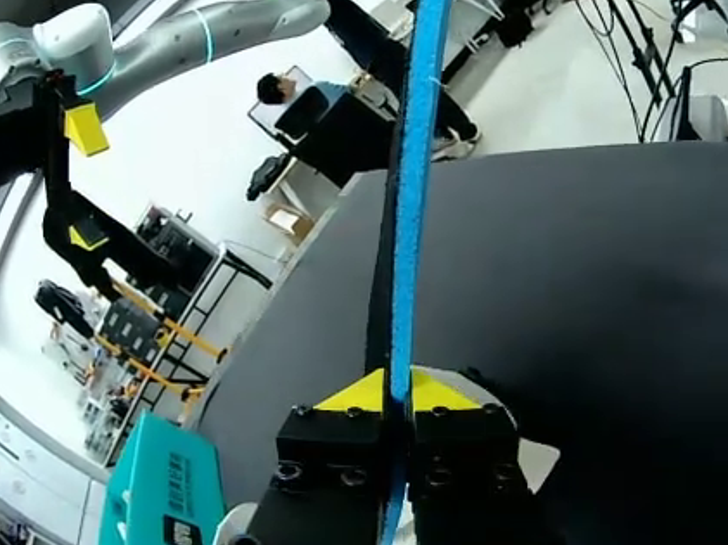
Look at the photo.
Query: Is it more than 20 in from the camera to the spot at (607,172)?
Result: No
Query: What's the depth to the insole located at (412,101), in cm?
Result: ~6.6 cm
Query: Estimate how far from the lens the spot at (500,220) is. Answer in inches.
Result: ~15.1 in
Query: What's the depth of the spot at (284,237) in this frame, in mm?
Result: ~3139 mm
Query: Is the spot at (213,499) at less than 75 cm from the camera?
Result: Yes
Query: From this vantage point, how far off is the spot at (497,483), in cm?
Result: ~6.6 cm
